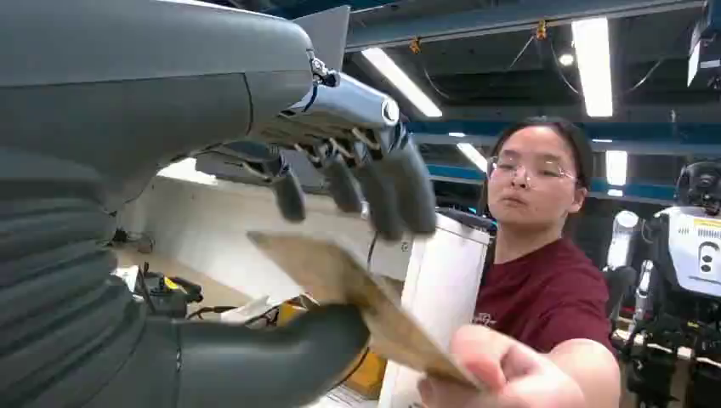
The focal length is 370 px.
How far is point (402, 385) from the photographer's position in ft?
1.447

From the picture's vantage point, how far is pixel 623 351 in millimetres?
1710

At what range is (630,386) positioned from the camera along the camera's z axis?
1677mm

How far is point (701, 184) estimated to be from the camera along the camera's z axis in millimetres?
1696

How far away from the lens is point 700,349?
61.27 inches

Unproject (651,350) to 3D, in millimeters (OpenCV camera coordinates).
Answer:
(1311, 650, 1640)

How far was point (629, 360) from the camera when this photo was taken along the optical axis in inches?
66.64

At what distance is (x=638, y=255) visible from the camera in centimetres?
180.2

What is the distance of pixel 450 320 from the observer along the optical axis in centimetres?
52.1

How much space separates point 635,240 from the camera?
69.32 inches
